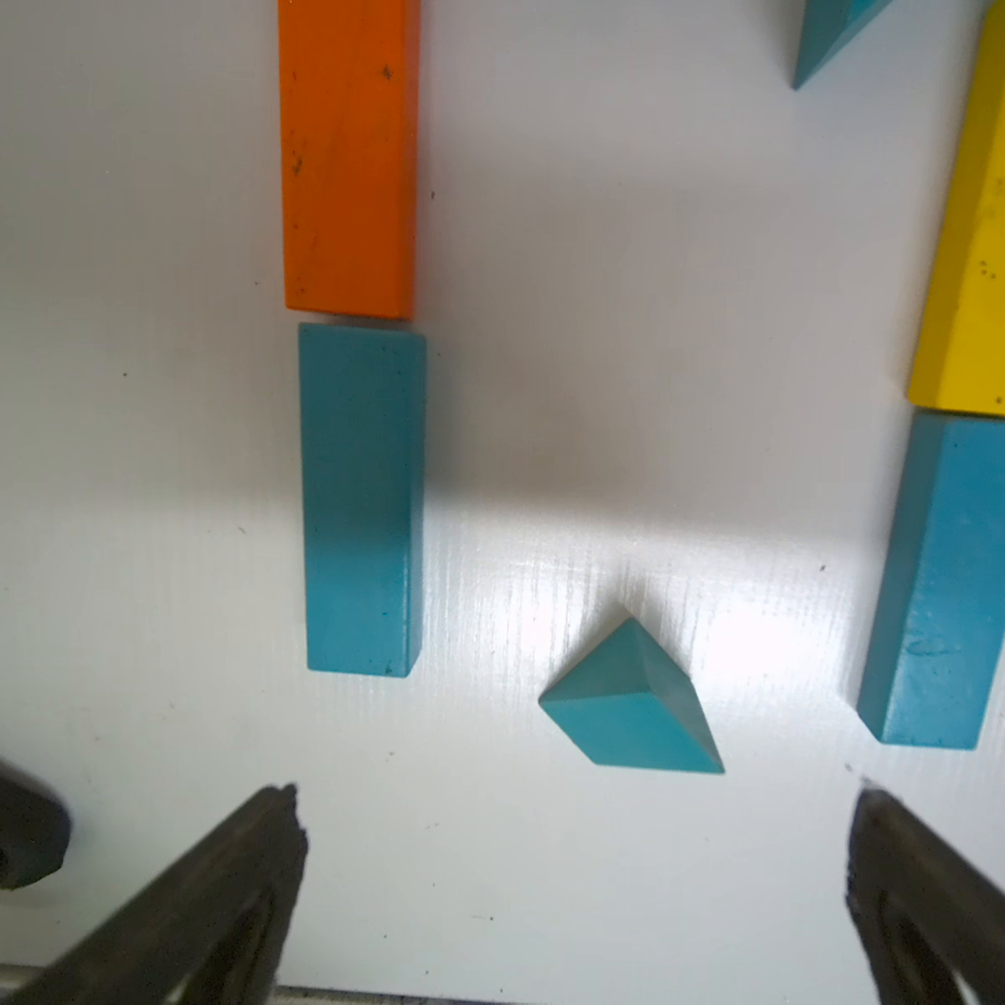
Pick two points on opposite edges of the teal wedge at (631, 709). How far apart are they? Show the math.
Actual size ≈ 4.1 cm
Edge pixels: (583, 658), (688, 771)
Apparent size = sqrt((688 - 583)^2 + (771 - 658)^2) = 154 px
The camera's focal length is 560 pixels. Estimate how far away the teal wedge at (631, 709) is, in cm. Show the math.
Depth = focal length * actual size / apparent size = 560 * 4.1 / 154 = 14.9 cm
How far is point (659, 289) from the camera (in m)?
0.150
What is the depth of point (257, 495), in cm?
16.4
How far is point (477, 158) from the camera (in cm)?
14.4
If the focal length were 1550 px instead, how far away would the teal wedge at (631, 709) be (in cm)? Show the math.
Depth = focal length * actual size / apparent size = 1550 * 4.1 / 154 = 41.3 cm
